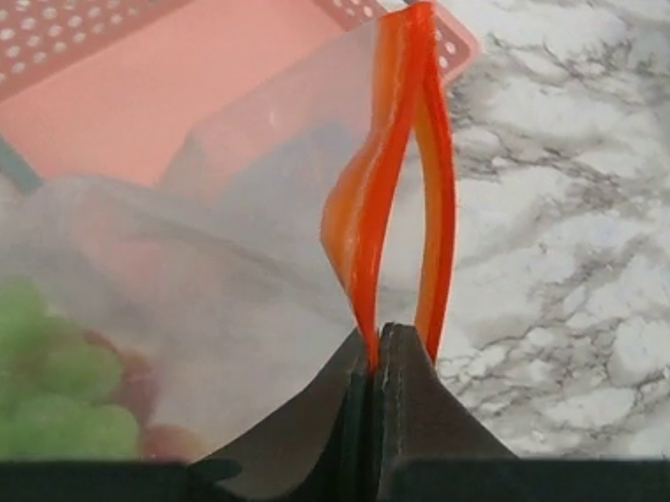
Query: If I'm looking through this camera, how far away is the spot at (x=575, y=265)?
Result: 52 centimetres
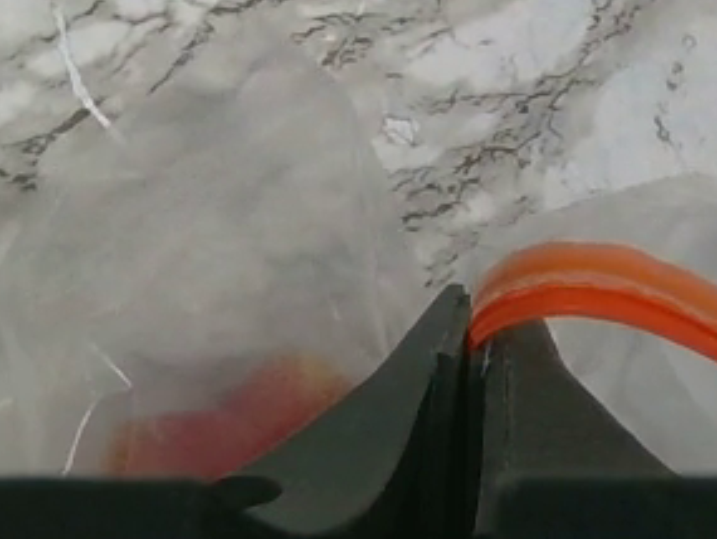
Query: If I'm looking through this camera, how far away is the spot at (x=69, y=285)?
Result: 24 centimetres
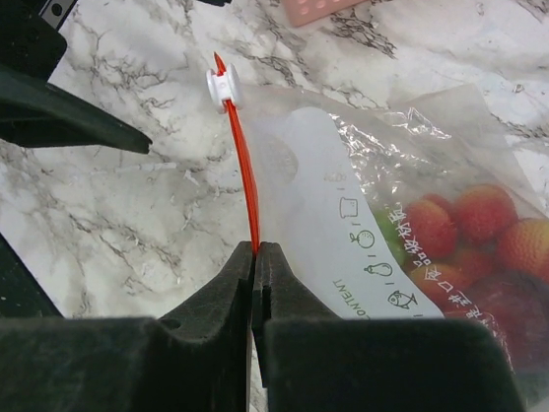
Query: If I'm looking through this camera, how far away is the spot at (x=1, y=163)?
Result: 40 centimetres
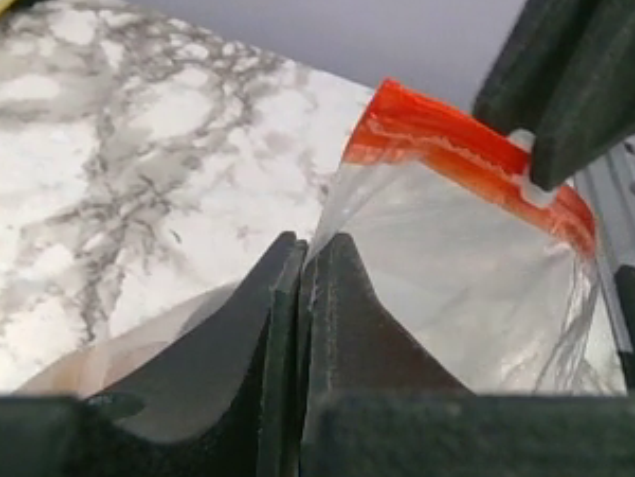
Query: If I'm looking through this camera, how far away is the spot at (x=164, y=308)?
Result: 45 centimetres
